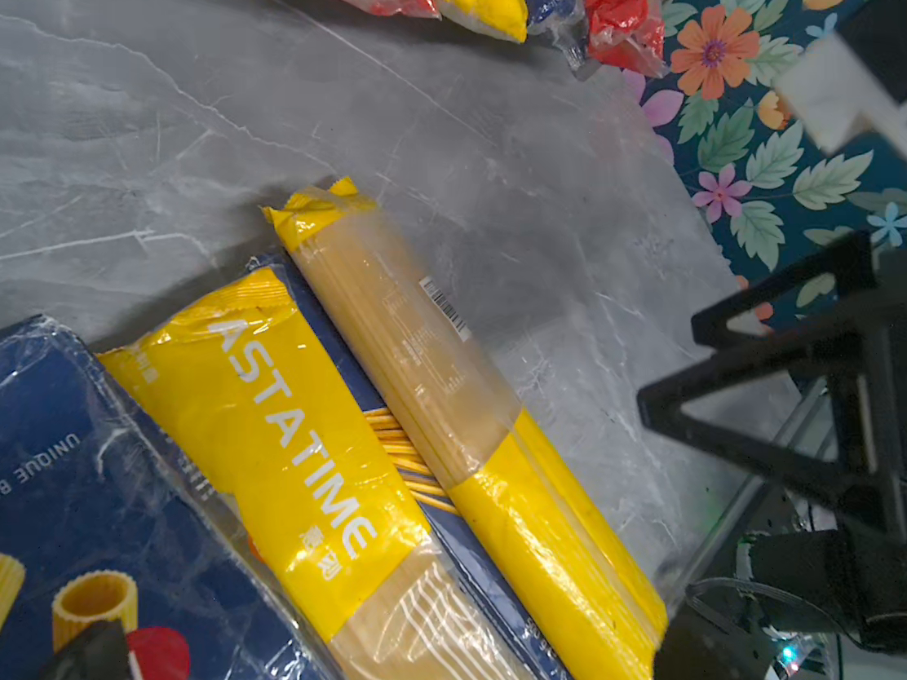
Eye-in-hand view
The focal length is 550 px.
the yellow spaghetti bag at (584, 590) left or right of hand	Right
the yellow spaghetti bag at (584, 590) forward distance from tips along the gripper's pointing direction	12.1 centimeters
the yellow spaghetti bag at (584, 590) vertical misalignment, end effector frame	Down 13.4 centimeters
